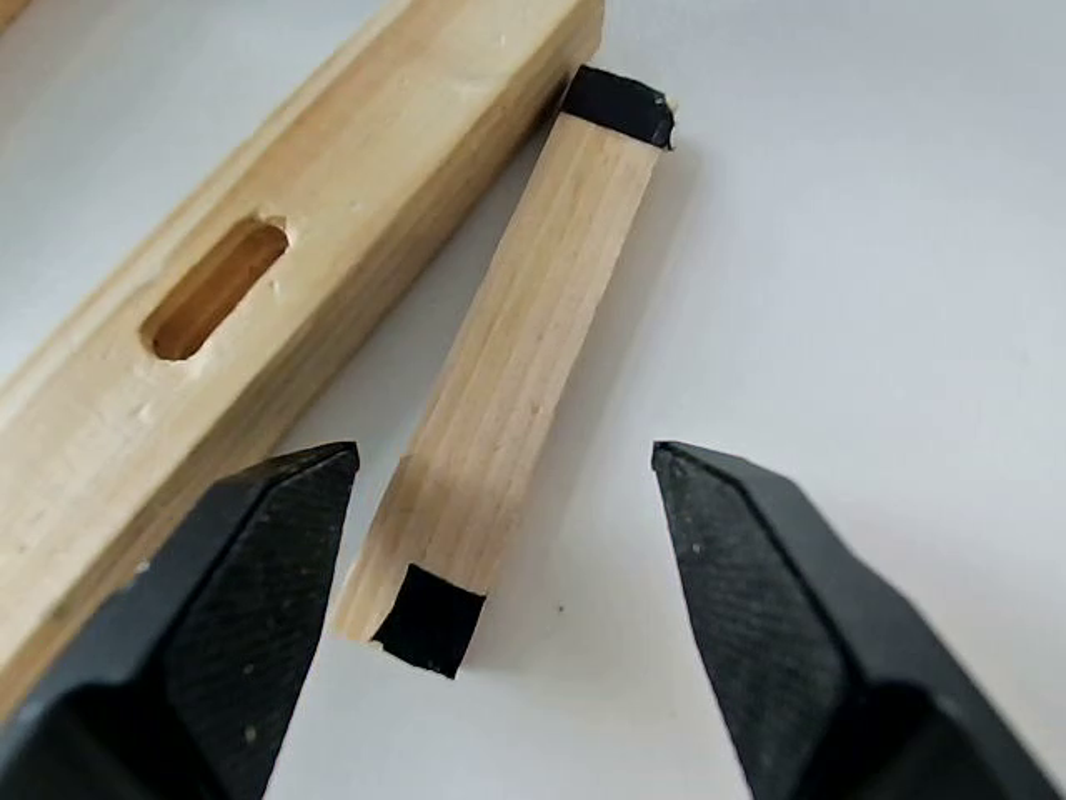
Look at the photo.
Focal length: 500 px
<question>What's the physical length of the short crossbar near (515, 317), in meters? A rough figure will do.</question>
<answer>0.14</answer>
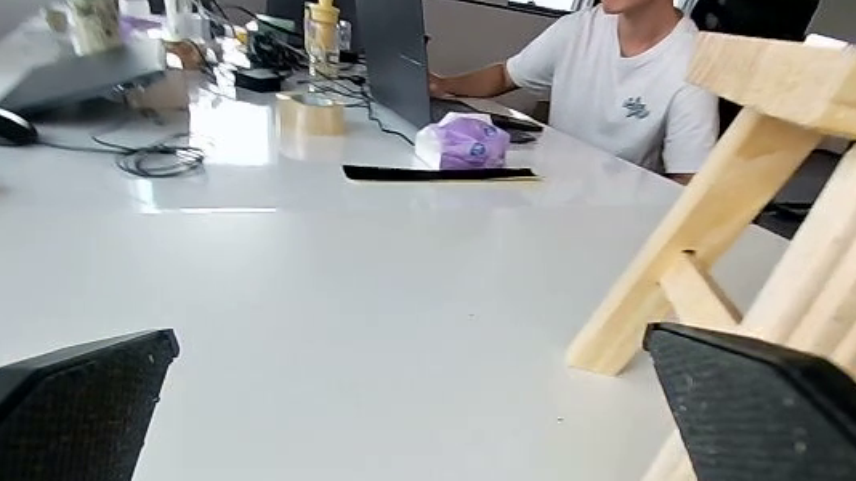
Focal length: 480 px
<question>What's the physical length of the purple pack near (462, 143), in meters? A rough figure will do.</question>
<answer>0.15</answer>
